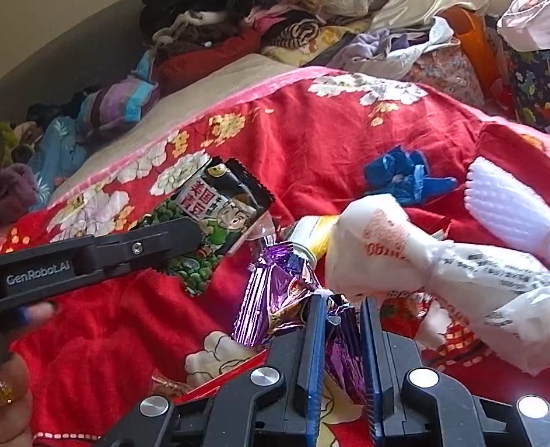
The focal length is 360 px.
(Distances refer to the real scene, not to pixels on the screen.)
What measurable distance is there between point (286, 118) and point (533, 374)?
19.88 inches

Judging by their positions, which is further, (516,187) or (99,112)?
(99,112)

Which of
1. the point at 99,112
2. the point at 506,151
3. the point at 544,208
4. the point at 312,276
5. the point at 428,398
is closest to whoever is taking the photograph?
the point at 428,398

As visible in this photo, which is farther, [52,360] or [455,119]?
[455,119]

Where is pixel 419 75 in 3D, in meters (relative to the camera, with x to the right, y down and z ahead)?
(0.527, -0.564, 1.189)

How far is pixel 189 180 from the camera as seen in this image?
19.5 centimetres

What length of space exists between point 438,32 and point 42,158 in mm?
1527

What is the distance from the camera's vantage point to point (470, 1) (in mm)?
1224

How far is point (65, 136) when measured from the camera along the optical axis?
3.692 ft

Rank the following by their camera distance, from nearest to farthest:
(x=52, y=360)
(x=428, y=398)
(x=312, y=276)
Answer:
(x=428, y=398)
(x=312, y=276)
(x=52, y=360)

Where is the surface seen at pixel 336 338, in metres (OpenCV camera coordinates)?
(0.021, 0.041, 0.121)

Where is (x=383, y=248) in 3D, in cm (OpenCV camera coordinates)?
(6.1, 1.4, 19.5)

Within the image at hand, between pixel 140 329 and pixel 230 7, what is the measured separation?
163.2 centimetres

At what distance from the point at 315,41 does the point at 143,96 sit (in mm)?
837

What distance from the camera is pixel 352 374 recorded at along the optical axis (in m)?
0.12

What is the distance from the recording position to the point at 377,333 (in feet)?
0.31

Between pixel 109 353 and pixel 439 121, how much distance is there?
0.42 meters

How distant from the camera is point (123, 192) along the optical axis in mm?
560

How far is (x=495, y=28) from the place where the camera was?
4.038ft

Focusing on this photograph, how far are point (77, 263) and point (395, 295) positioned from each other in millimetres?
173

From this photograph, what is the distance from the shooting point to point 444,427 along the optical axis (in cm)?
5.8

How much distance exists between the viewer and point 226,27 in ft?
5.00

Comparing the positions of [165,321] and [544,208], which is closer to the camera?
[544,208]
